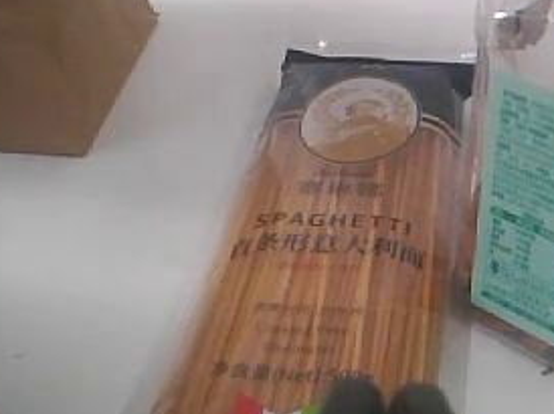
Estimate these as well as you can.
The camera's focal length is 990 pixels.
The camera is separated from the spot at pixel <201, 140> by 48.2 cm.
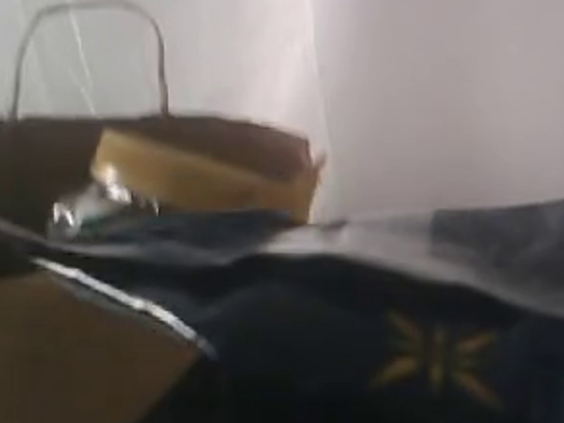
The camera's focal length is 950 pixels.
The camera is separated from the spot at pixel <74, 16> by 71.5 cm.
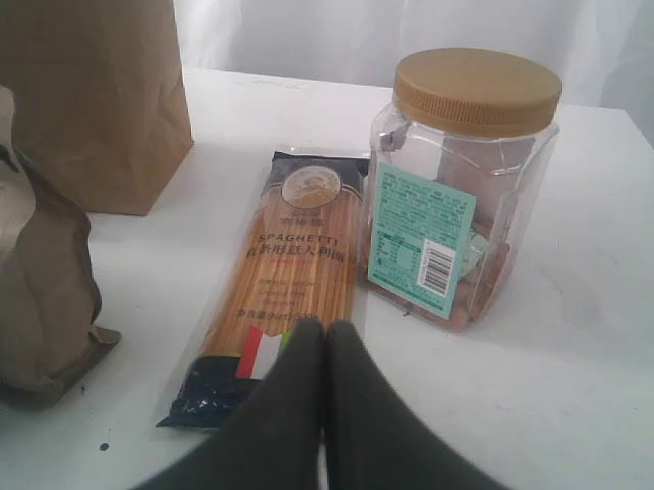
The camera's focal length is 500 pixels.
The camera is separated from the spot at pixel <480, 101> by 26.0 cm.
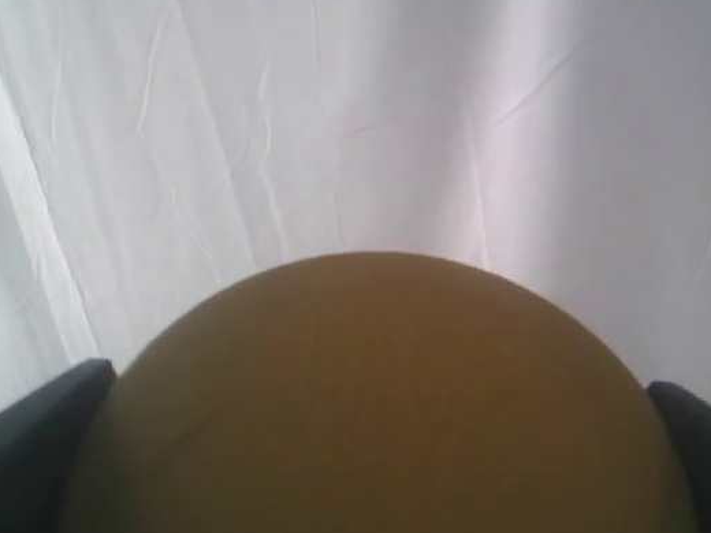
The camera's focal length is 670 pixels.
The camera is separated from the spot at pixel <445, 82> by 53.5 cm.
